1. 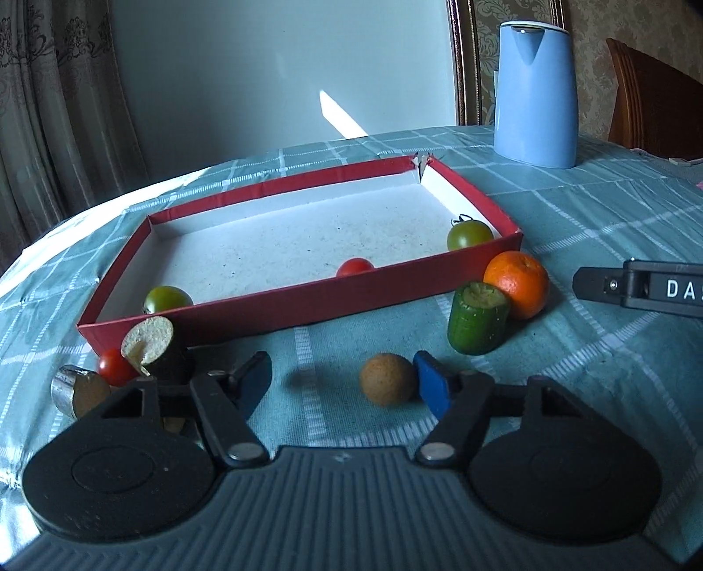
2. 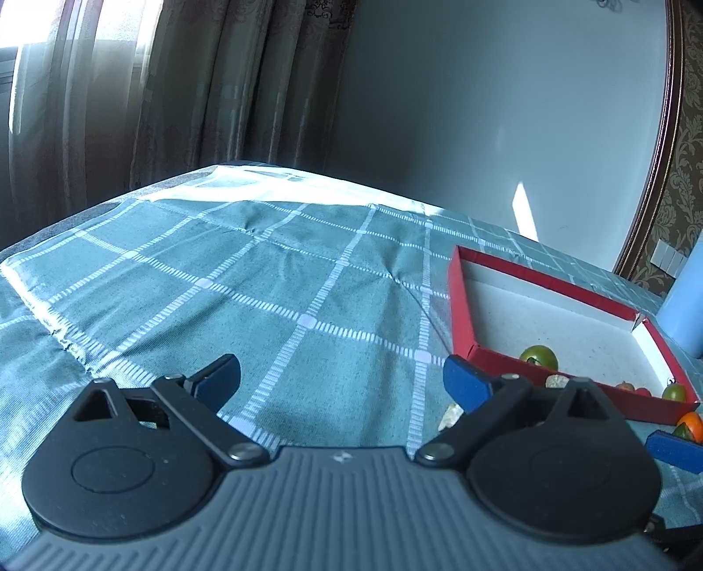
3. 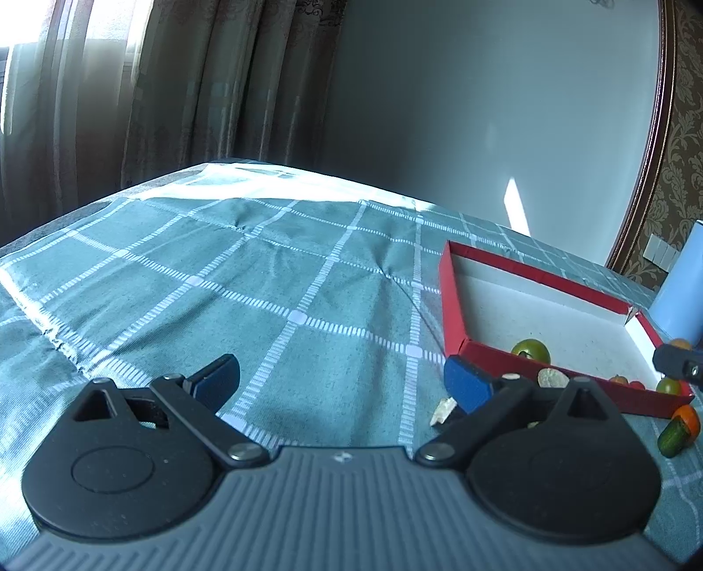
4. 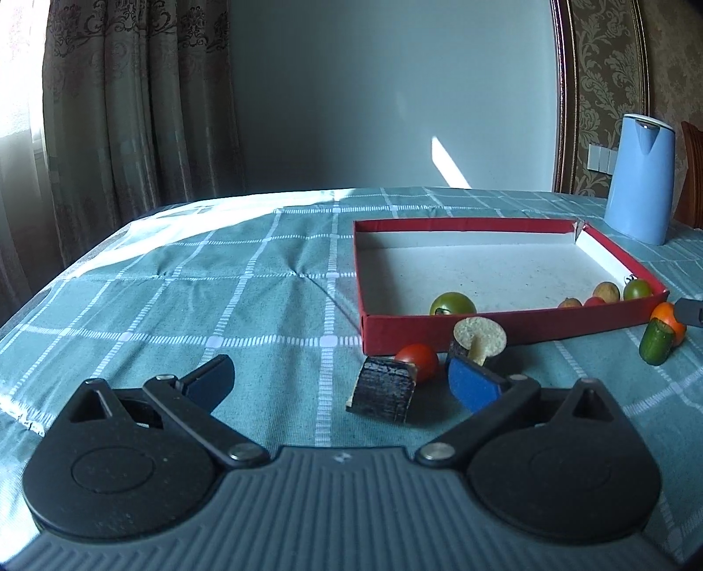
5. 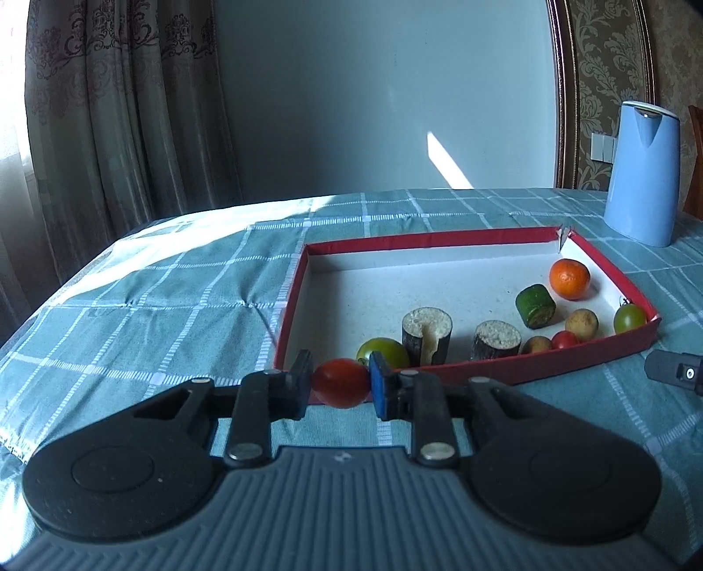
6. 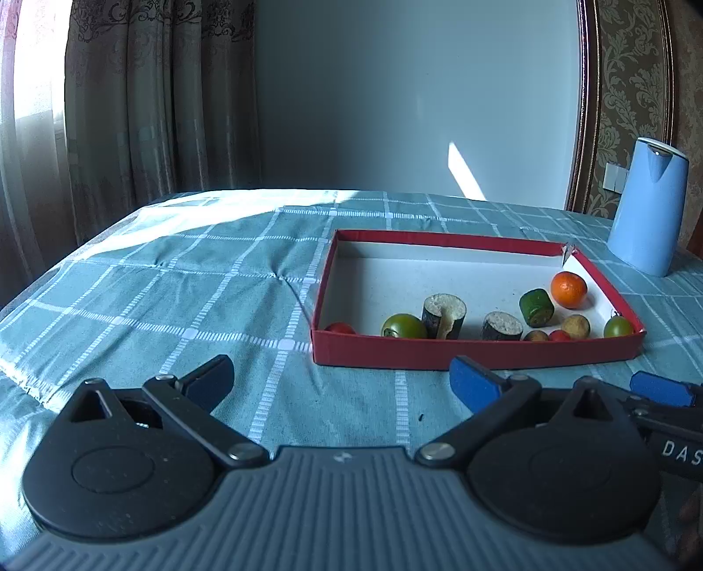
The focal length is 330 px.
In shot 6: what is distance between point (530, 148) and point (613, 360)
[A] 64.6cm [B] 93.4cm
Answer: [B]
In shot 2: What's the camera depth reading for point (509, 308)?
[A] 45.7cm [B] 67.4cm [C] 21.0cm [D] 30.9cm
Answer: [D]
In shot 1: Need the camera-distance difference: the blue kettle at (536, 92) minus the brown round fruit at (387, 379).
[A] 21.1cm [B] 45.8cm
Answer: [A]
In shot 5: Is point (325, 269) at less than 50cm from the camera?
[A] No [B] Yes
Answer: [B]
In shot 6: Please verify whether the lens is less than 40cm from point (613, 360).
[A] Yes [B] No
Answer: [A]
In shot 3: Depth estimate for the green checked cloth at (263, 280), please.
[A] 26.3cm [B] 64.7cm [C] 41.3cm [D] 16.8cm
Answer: [A]
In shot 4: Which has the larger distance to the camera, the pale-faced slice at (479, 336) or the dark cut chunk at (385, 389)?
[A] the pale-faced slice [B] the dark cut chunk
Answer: [A]
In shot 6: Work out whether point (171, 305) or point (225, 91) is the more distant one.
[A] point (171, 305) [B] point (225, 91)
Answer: [B]
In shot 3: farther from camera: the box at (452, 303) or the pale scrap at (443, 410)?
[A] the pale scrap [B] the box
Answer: [B]
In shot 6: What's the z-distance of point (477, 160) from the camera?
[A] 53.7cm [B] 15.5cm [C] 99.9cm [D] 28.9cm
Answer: [C]
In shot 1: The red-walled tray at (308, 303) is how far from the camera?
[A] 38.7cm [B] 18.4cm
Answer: [B]
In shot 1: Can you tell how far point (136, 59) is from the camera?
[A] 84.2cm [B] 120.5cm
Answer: [A]
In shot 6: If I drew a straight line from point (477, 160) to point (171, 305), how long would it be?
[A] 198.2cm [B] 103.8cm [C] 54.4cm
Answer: [B]
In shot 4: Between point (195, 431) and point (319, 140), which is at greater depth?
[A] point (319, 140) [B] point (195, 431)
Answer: [A]
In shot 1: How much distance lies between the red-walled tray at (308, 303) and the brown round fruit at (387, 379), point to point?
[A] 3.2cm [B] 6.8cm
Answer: [B]
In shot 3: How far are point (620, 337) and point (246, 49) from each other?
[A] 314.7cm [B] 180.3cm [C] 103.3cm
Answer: [C]
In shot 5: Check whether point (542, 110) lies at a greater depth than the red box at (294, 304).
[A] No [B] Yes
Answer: [B]
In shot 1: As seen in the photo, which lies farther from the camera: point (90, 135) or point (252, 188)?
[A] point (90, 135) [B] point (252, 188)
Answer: [A]
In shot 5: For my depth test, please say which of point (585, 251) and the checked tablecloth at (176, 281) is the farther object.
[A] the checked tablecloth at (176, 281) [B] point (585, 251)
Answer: [A]
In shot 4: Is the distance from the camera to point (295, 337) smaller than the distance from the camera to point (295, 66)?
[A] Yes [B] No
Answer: [A]
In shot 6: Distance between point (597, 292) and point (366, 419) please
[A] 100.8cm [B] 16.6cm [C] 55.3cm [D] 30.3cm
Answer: [D]
